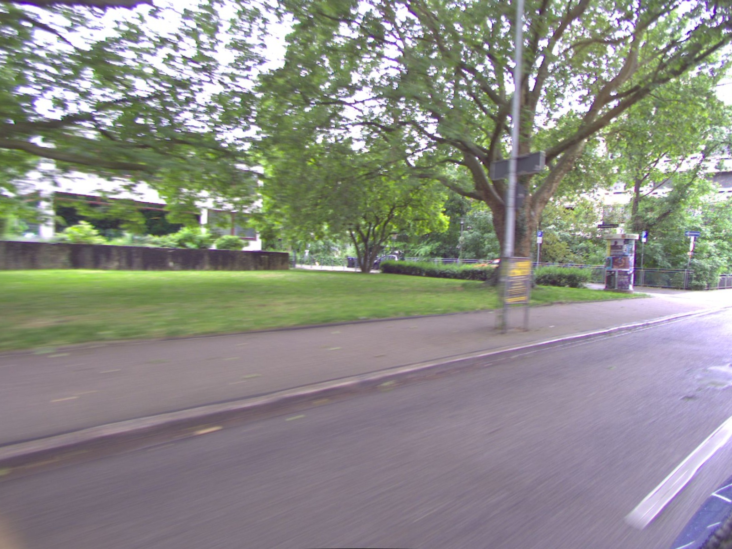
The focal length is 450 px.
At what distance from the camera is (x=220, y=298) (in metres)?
11.5

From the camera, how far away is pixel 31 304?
30.6ft

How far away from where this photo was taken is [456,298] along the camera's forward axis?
44.7 ft

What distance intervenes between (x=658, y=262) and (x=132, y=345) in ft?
112

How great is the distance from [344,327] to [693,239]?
118 feet

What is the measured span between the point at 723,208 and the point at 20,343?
43.5 metres

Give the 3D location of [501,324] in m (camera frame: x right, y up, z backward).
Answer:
(2.96, -1.05, -9.97)

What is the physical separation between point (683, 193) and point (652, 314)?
1951cm

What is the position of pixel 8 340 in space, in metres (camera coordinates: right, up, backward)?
(-4.74, -0.84, -5.99)

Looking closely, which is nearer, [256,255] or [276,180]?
[276,180]

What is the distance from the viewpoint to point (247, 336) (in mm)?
7473

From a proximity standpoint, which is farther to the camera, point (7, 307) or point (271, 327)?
point (7, 307)

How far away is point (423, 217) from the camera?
33.4 m

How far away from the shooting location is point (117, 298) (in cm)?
1113

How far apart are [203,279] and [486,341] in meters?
12.9

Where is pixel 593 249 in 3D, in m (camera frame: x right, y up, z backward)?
(19.93, 2.11, -40.07)

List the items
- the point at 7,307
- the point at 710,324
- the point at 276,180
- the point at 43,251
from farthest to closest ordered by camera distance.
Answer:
the point at 43,251 → the point at 276,180 → the point at 710,324 → the point at 7,307

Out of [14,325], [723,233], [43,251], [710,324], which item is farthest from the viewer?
[723,233]

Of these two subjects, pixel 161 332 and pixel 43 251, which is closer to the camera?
pixel 161 332

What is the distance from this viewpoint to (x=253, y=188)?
56.4ft

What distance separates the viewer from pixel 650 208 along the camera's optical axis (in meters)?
31.3

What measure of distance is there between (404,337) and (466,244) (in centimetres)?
3520

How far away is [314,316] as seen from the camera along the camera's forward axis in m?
9.08
